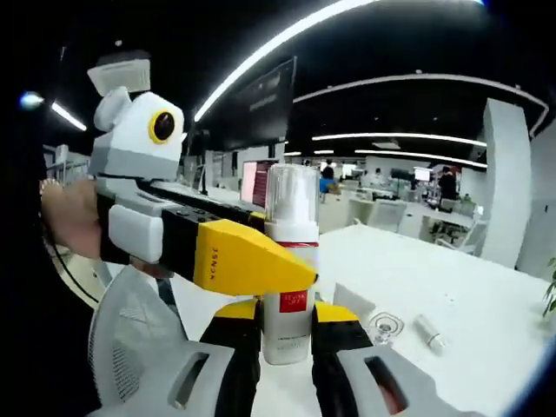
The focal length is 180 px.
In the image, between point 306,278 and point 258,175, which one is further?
point 258,175

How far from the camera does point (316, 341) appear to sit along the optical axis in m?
0.065

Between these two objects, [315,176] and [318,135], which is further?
[318,135]

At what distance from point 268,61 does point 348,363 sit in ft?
10.255

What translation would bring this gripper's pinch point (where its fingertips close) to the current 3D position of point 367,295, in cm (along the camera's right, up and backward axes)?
(21.5, -17.4, -33.3)

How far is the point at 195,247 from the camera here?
2.56 inches

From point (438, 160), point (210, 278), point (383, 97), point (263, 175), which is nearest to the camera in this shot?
point (210, 278)

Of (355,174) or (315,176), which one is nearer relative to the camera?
(315,176)

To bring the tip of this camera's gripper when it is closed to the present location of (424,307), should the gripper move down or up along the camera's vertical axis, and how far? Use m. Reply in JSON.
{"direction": "down", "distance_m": 0.203}

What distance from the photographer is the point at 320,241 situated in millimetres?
892

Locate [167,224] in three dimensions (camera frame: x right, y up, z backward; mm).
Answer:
(-52, -3, -66)

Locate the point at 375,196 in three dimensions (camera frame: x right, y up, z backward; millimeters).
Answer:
(1356, 312, -2630)

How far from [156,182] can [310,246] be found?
0.125 metres

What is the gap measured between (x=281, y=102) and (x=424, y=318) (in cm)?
79.2

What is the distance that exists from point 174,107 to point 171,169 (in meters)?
0.052

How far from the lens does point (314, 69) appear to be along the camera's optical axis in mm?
2201

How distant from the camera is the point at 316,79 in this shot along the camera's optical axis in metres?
2.518

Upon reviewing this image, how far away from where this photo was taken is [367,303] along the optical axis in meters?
0.173

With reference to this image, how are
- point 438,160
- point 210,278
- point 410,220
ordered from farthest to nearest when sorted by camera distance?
point 438,160 → point 410,220 → point 210,278

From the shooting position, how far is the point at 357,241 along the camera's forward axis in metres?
0.906

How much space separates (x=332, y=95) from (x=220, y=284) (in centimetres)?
402.6

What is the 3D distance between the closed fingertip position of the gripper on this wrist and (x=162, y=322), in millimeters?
348

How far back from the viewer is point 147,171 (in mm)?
97

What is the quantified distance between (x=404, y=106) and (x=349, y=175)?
2.890m

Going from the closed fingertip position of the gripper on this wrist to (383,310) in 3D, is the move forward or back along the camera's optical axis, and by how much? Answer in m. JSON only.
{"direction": "forward", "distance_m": 0.262}

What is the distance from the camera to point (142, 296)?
0.240 meters

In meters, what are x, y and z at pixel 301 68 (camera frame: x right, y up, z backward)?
(0.192, 2.369, -2.207)
